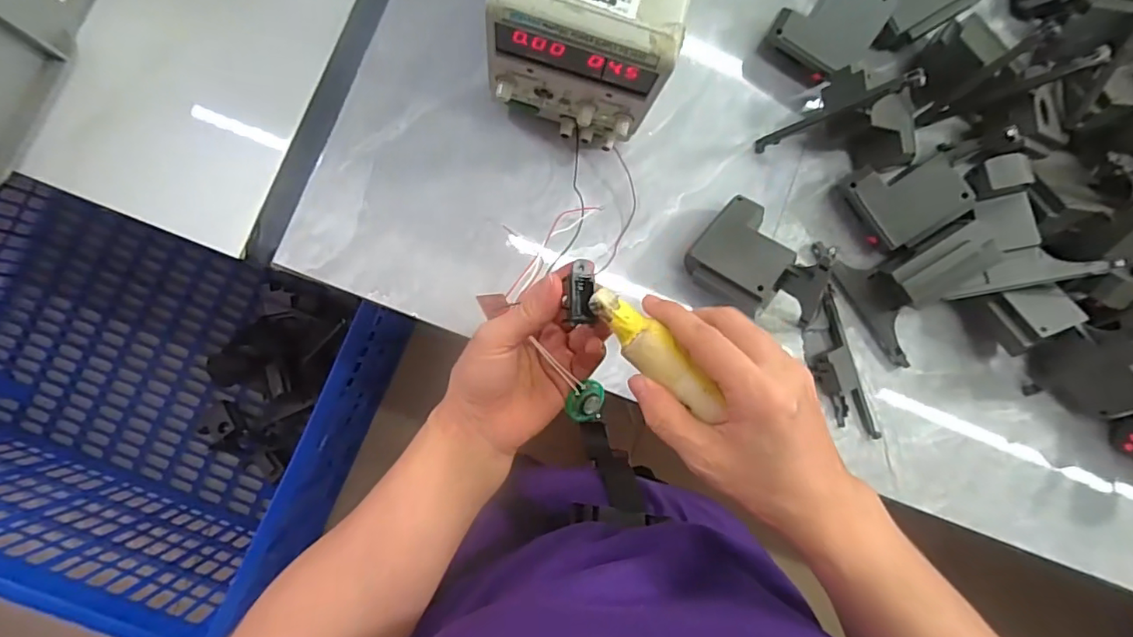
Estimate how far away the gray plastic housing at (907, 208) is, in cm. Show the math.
Edges: (862, 222), (953, 166)
True size ~ 9.2 cm
Size in pixels = sqrt((953 - 862)**2 + (222 - 166)**2) = 107 px
Focal length ~ 550 px
Distance = focal length * true size / size in pixels = 550 * 9.2 / 107 = 47.3 cm
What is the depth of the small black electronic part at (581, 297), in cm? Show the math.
Edges: (577, 259), (579, 325)
True size ~ 3.6 cm
Size in pixels = sqrt((579 - 577)**2 + (325 - 259)**2) = 66 px
Distance = focal length * true size / size in pixels = 550 * 3.6 / 66 = 30.0 cm
